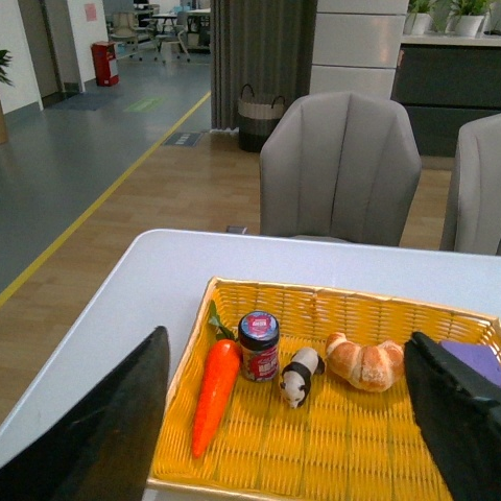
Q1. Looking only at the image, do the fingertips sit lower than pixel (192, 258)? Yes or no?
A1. Yes.

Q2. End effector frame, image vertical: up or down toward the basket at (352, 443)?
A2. Down.

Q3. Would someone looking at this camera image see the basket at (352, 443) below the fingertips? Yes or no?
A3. Yes.

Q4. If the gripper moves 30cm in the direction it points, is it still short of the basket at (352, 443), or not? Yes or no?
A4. No.

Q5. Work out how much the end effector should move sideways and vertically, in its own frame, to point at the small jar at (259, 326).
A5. Right 0.7cm, down 23.4cm.

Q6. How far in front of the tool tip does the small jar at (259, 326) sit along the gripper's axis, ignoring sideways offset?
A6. 29.1cm.

